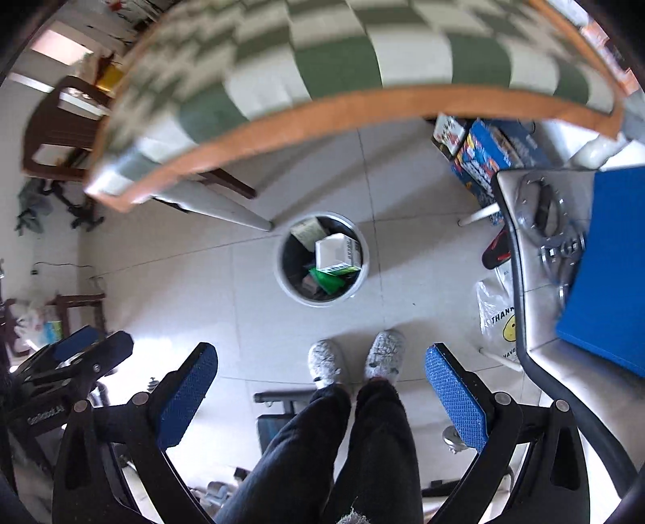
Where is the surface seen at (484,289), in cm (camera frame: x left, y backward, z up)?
(-58.9, -75.6, -5.8)

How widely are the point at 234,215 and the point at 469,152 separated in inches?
30.16

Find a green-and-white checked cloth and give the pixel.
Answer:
(323, 53)

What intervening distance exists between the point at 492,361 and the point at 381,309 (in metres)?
0.514

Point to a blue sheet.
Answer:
(605, 261)

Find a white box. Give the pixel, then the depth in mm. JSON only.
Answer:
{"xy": [336, 252], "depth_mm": 609}

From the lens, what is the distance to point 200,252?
3.493 feet

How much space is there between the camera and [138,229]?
1.206m

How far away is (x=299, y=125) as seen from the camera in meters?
0.237

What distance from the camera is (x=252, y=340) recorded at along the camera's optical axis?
99.1cm

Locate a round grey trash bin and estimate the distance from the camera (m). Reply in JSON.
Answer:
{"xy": [282, 282], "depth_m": 0.667}

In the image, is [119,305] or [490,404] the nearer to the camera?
[490,404]

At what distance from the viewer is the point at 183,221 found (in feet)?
3.612

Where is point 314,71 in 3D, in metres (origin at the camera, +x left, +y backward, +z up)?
(0.006, -0.178, 0.191)

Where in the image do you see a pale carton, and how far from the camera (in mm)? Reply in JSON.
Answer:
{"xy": [305, 230], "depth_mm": 666}

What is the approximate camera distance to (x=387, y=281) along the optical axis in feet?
2.838

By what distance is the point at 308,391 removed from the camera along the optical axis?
3.001 ft

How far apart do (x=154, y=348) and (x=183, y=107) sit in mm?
1397

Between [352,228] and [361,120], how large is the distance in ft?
1.320

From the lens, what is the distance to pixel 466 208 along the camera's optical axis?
2.606 feet

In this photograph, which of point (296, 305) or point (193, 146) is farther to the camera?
point (296, 305)

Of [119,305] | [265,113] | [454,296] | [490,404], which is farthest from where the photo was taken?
[119,305]
